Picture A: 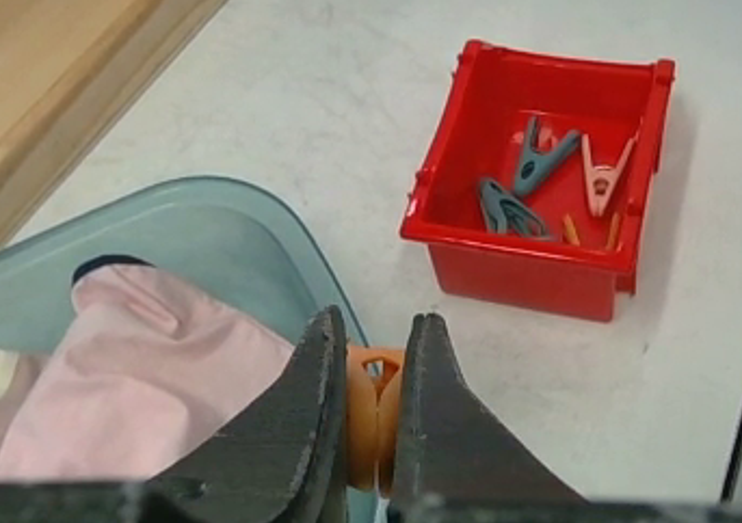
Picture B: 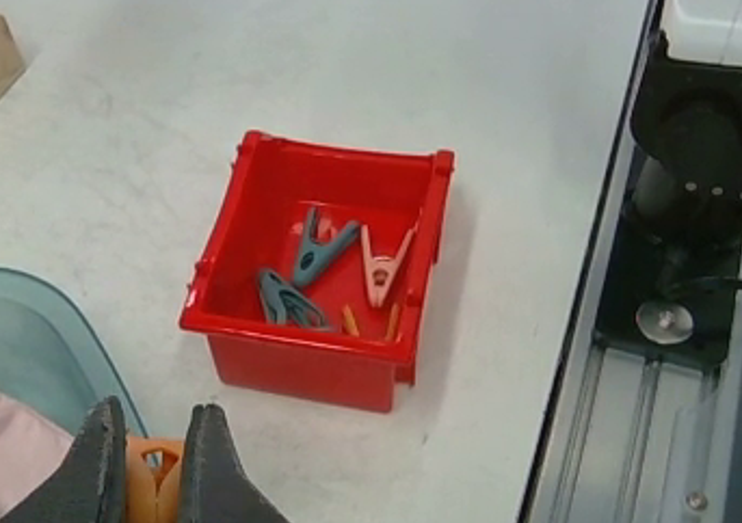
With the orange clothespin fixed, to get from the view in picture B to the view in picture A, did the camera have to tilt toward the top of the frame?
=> No.
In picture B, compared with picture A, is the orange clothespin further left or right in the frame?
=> Left.
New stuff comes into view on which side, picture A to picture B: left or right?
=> Right.
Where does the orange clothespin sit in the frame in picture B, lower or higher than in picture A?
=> Lower.
